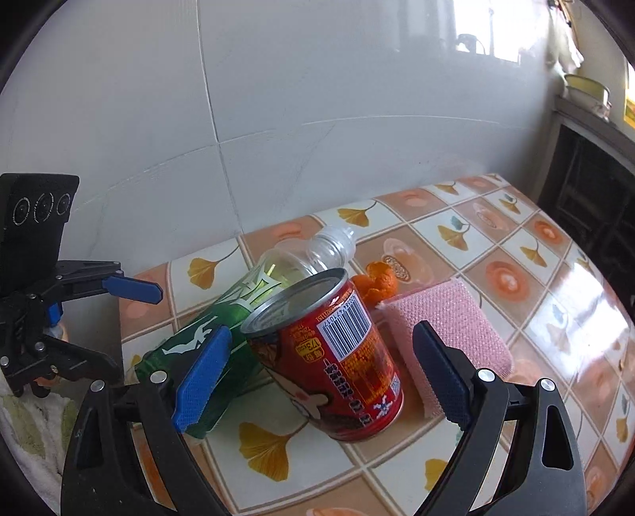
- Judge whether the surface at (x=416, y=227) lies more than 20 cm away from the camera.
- yes
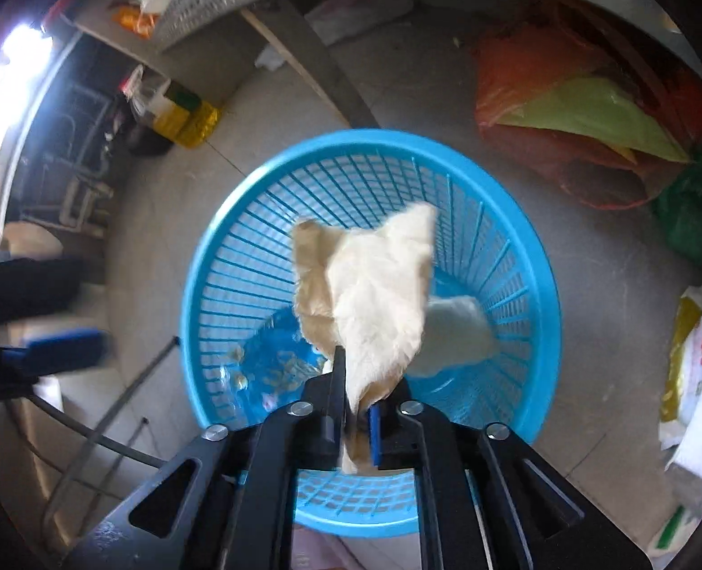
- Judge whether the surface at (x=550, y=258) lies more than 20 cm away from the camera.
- yes
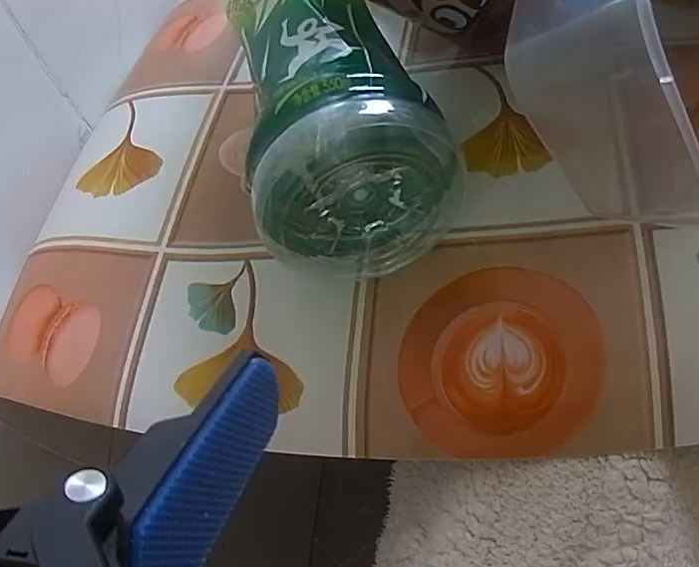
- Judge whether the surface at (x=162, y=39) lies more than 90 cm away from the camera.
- no
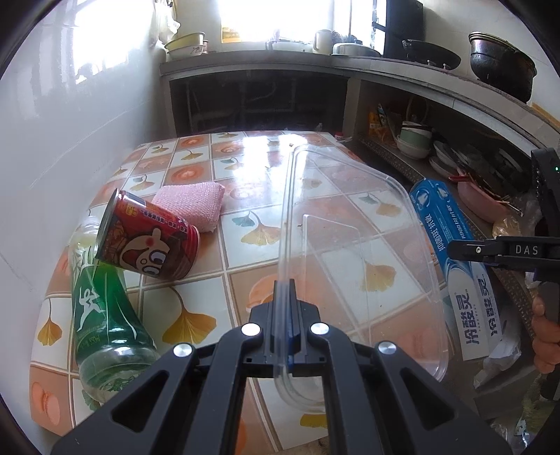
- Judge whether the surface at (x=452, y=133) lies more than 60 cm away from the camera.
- yes
